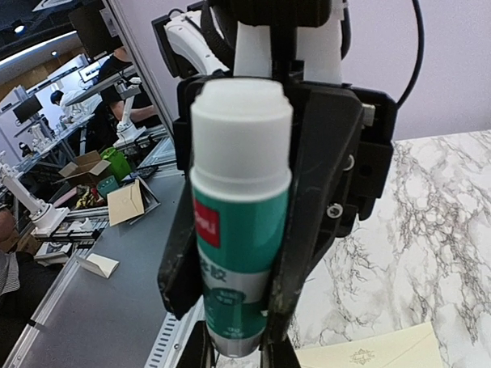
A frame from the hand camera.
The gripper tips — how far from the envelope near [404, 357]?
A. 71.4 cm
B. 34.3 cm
B
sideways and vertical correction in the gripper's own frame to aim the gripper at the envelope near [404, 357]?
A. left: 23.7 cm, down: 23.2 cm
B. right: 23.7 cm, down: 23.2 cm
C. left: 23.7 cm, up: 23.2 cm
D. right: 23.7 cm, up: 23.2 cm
B
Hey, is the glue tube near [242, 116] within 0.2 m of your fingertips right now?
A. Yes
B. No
A
